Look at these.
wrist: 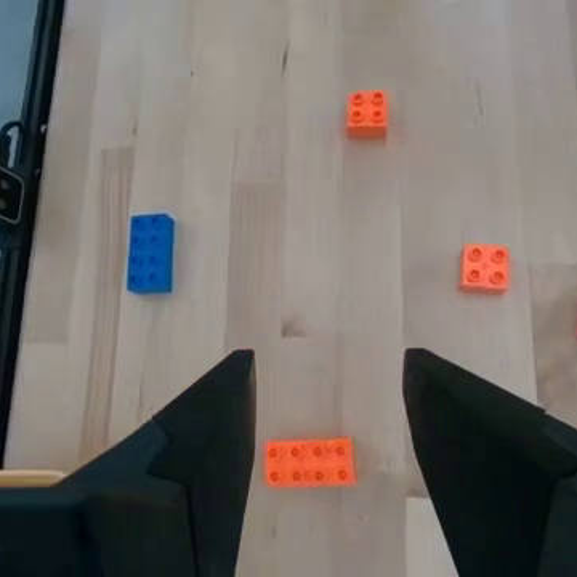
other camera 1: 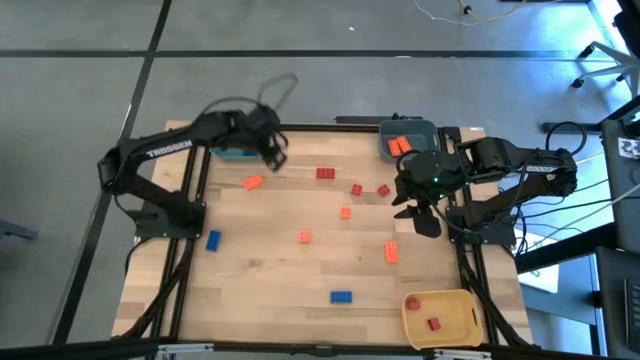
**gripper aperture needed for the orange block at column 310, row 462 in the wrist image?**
0.032 metres

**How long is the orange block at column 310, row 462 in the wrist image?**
About 0.065 metres.

